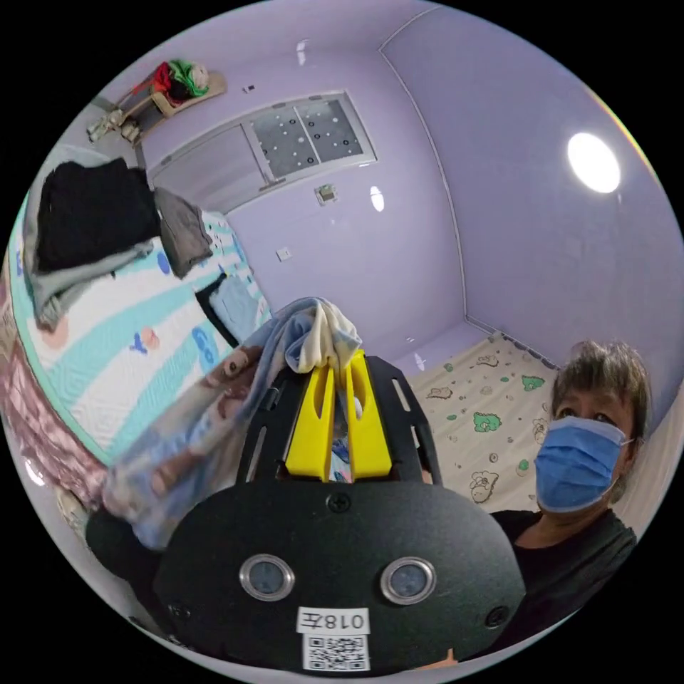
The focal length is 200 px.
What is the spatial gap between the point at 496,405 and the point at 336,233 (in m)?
2.182

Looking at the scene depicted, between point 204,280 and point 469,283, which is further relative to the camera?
point 469,283

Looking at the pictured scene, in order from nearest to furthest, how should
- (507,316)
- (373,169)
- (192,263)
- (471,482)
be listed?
(192,263), (471,482), (373,169), (507,316)

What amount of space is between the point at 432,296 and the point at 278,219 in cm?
194.9

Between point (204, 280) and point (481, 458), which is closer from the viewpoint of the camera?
point (204, 280)

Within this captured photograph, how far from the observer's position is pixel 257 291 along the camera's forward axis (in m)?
1.556

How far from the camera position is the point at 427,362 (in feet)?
7.543

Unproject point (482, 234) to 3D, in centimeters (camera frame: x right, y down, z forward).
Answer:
(156.0, -127.9, 173.4)

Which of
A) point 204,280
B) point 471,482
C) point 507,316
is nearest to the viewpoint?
point 204,280

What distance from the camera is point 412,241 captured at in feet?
6.479

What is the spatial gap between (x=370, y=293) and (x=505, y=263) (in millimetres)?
1569

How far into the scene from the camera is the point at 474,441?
1317 millimetres

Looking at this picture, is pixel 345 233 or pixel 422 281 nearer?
pixel 345 233

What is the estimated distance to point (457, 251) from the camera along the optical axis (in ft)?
7.194

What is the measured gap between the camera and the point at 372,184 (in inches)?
62.94

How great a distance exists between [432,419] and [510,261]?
183.1cm

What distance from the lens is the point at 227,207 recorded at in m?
1.357

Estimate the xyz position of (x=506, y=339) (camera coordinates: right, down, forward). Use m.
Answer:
(1.971, -0.093, 1.980)

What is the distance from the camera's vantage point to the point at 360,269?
195.7cm

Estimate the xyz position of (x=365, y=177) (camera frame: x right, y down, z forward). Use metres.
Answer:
(0.206, -1.667, 1.551)

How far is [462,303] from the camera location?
2542 millimetres

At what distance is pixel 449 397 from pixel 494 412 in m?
0.460

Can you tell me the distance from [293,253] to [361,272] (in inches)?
27.74
